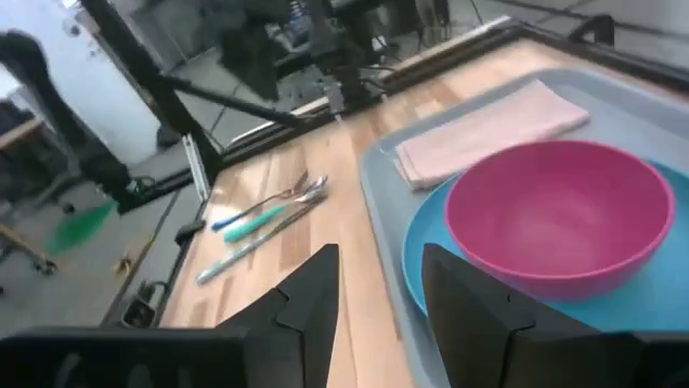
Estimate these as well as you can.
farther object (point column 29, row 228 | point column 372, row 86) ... point column 29, row 228
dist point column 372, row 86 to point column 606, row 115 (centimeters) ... 44.3
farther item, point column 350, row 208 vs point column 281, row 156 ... point column 281, row 156
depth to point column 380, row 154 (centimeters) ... 56.5
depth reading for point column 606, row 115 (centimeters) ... 42.9
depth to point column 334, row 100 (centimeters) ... 75.9
